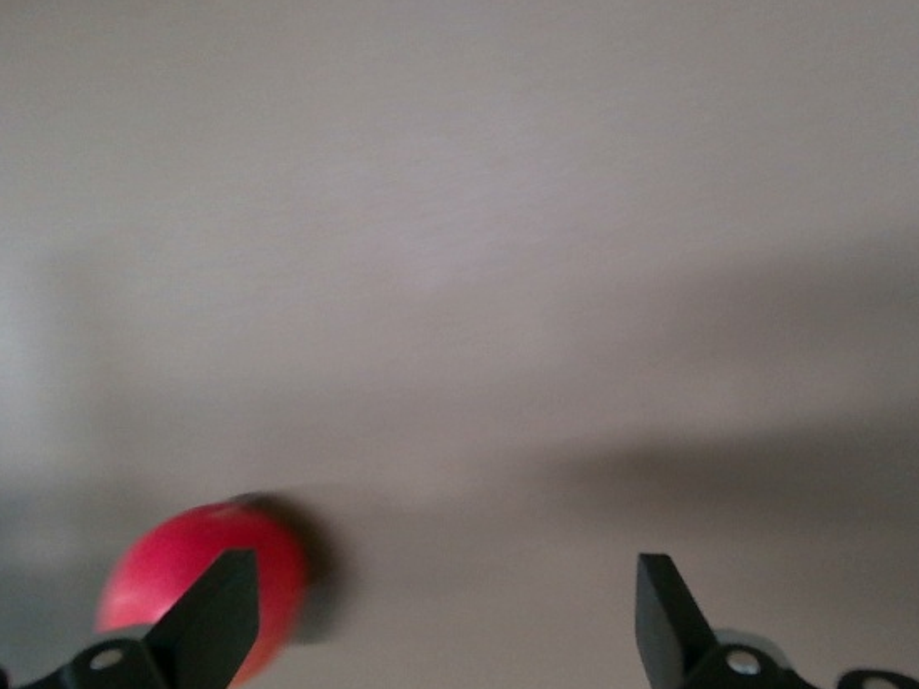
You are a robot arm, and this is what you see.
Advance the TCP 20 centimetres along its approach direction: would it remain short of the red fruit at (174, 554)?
No

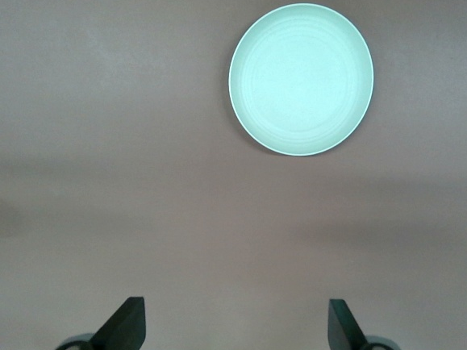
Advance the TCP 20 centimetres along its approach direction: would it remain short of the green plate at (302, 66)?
Yes

